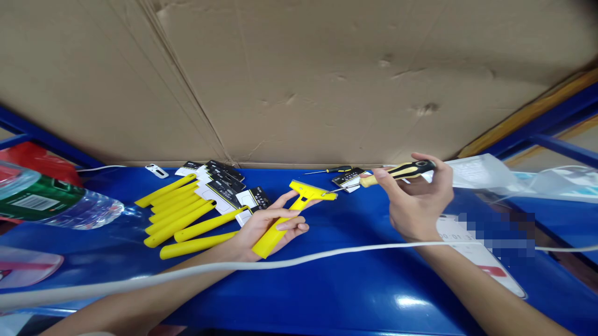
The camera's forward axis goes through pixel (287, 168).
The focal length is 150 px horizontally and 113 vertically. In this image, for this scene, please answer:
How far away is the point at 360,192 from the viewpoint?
39.7 cm

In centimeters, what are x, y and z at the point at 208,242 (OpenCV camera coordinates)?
(-14.5, 17.9, 27.0)

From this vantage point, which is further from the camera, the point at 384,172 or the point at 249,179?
the point at 249,179

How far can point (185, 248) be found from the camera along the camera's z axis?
26.5 cm

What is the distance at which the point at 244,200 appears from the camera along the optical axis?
35.5 centimetres

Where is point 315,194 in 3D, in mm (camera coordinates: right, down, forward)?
(58, 72, 305)

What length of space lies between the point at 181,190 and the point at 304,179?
1.079ft

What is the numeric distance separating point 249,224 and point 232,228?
0.337 ft

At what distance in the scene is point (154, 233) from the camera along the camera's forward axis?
0.964 feet

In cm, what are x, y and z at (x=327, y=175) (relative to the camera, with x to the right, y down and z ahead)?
(12.1, 2.7, 44.4)

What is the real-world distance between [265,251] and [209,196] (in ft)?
0.684

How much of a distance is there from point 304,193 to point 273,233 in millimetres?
114

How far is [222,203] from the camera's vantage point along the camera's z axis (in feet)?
1.136

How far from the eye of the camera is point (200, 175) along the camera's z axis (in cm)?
40.6

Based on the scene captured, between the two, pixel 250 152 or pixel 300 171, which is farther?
pixel 300 171

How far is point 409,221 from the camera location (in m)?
0.208

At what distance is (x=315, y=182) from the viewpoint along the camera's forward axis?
42.3 cm

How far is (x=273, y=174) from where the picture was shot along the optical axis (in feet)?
1.494

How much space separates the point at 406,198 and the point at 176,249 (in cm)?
40.0

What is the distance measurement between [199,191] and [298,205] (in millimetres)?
239

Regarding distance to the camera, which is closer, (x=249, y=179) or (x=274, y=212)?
(x=274, y=212)
